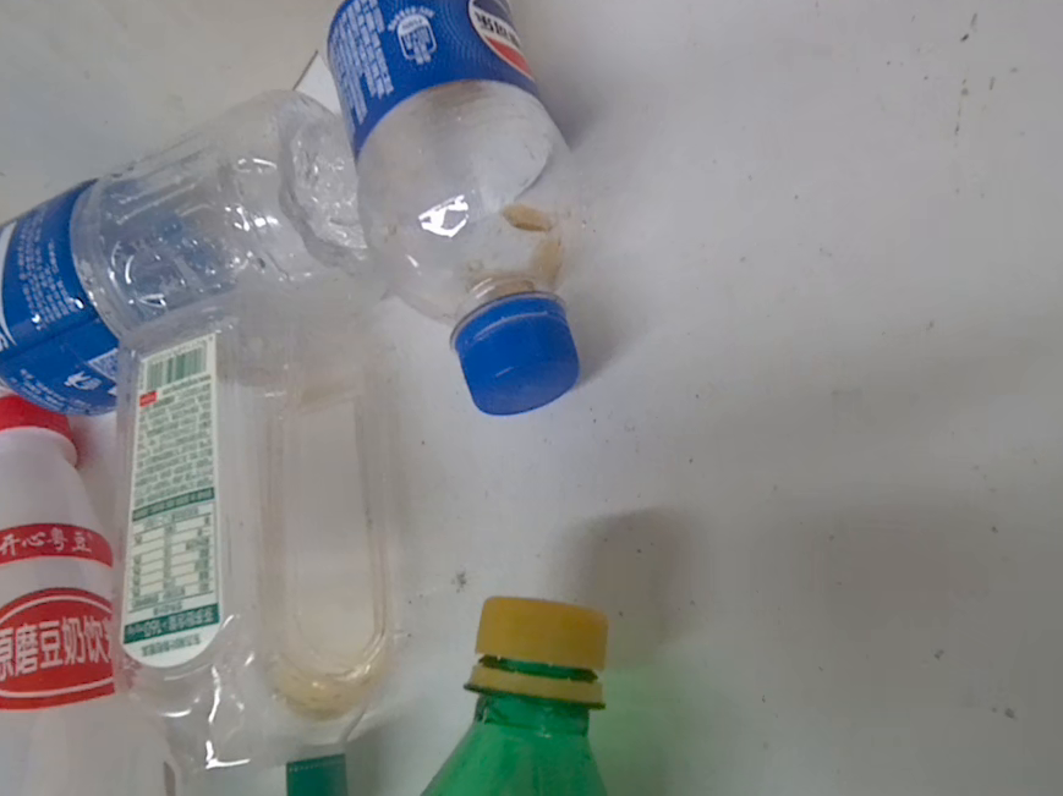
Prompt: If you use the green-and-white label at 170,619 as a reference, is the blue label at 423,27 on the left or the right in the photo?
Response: Right.

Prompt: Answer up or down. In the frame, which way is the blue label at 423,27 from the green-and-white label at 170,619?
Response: Up.

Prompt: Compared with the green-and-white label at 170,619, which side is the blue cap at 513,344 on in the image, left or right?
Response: Right.

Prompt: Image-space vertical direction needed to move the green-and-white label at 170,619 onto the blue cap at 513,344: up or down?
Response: Up.

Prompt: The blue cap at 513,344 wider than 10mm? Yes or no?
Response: Yes.

